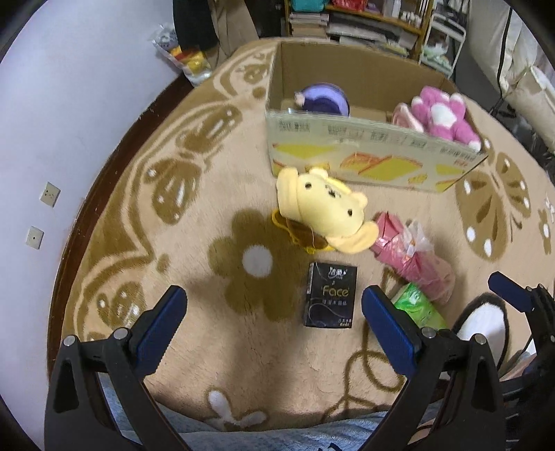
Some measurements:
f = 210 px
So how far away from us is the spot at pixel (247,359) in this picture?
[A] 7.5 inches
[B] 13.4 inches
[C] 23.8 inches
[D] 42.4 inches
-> A
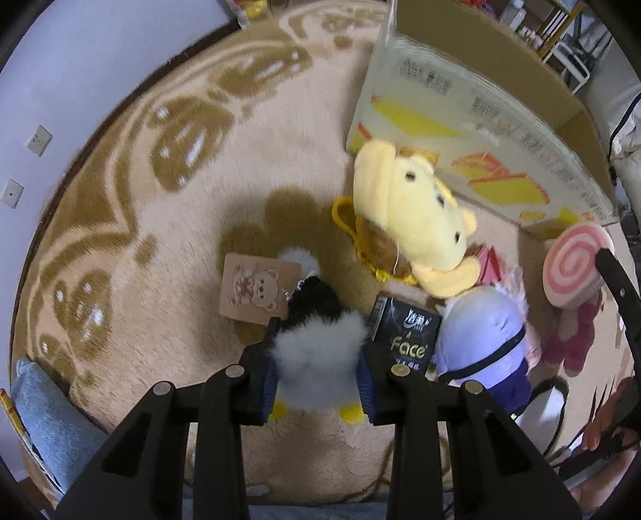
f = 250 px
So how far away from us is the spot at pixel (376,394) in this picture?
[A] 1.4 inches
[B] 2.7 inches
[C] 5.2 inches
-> B
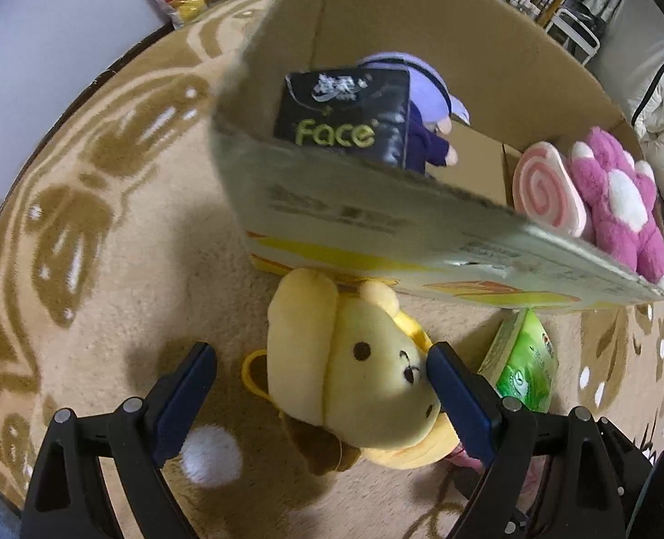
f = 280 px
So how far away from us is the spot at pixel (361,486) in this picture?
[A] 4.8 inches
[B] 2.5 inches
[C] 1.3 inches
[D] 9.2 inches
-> A
